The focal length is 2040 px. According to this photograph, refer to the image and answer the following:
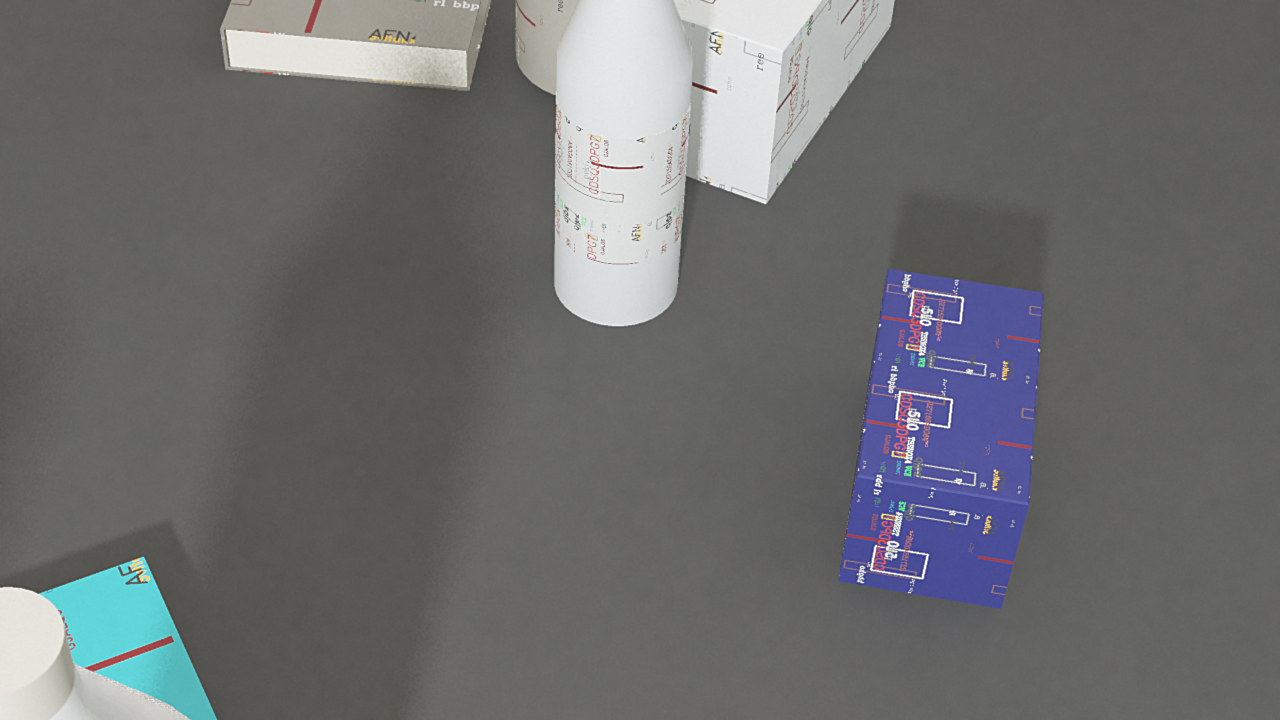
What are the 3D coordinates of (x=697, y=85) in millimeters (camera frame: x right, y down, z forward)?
(28, -135, 1006)

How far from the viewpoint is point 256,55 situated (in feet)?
3.58

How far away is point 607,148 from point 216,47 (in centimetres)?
31.4

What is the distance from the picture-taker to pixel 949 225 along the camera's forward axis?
103.2 centimetres

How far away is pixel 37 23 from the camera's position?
111.9cm

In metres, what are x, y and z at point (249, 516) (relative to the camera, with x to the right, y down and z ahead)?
(-0.169, 0.068, 0.883)

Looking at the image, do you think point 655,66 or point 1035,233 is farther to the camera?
point 1035,233

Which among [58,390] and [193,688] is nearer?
[193,688]

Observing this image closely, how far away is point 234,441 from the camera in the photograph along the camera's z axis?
0.91 m

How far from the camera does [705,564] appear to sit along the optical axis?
87.4cm

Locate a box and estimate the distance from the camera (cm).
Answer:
(945, 440), 83.6 cm

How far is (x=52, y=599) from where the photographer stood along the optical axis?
0.82 metres

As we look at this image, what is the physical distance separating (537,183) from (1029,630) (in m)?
0.35

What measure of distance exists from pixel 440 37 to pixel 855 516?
38.8cm

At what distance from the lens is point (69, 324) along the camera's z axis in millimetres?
960

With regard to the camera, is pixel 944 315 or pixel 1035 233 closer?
pixel 944 315

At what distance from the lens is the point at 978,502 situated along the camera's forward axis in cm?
81.8

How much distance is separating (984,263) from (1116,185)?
98 millimetres
